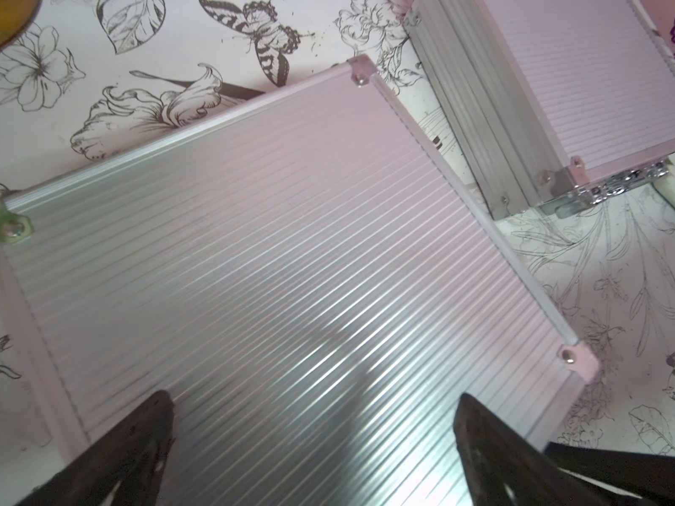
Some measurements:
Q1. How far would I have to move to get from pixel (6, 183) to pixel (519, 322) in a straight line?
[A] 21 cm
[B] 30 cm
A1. B

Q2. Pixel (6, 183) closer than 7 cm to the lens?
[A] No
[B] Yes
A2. A

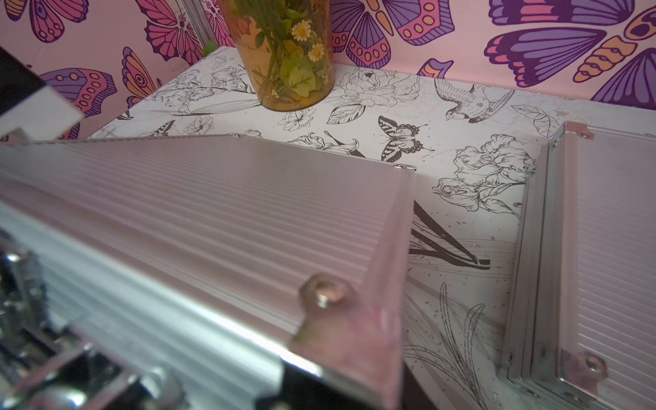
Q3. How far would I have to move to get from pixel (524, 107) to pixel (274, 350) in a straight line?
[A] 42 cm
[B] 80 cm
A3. A

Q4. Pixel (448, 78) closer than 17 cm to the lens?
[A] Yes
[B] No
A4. B

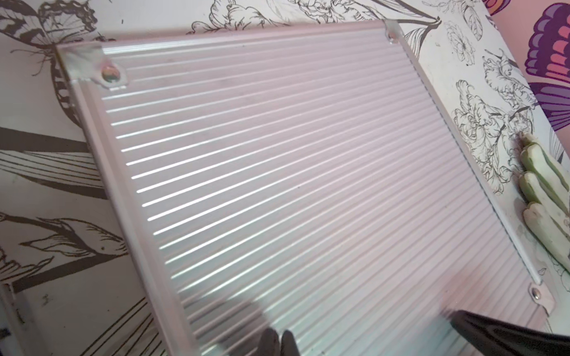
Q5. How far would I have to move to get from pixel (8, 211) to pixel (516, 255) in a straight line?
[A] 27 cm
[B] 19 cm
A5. A

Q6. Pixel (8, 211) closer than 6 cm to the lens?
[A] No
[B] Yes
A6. A

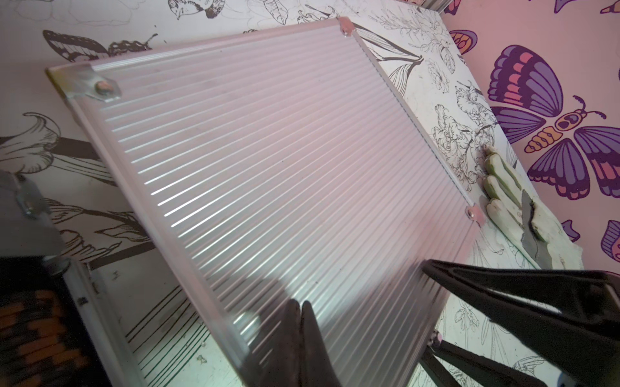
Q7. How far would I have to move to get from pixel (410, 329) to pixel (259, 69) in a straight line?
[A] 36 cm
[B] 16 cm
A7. B

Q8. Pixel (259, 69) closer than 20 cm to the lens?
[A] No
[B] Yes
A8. B

